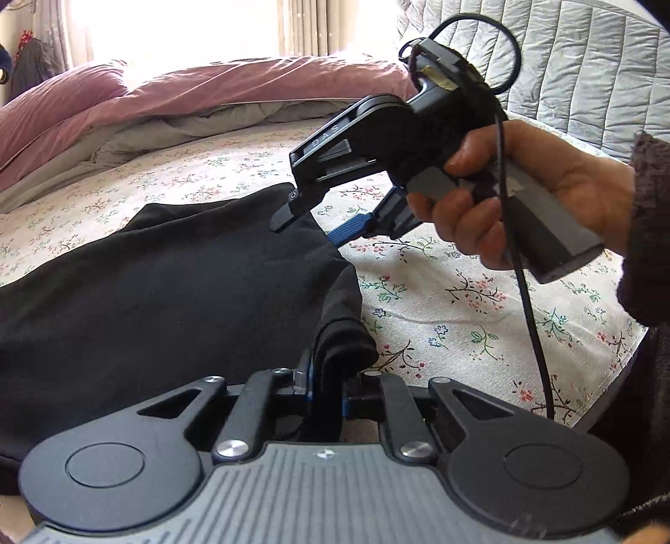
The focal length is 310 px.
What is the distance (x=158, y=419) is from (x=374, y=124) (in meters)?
0.160

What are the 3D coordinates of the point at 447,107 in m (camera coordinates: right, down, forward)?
(0.068, -0.101, 0.145)

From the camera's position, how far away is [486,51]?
2.623 feet

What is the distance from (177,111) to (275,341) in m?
0.645

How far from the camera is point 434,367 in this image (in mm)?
167

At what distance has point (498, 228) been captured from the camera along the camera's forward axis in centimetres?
14.6

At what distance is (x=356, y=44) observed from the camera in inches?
66.64

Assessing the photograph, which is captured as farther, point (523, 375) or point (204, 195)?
point (204, 195)

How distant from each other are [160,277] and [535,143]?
0.880ft

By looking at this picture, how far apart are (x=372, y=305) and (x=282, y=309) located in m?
0.060

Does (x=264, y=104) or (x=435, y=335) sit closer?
(x=435, y=335)

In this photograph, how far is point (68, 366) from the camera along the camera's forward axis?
0.502 ft

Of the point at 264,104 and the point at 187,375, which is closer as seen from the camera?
the point at 187,375

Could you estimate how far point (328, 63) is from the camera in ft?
2.210

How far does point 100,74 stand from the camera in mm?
487

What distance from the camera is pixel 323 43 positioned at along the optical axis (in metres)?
1.760

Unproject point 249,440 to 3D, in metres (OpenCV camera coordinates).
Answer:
(-0.017, 0.034, 0.063)

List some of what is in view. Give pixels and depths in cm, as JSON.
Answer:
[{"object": "floral bedsheet", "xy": [460, 293], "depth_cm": 21.4}, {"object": "black soft fabric pants", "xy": [175, 285], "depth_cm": 21.2}]
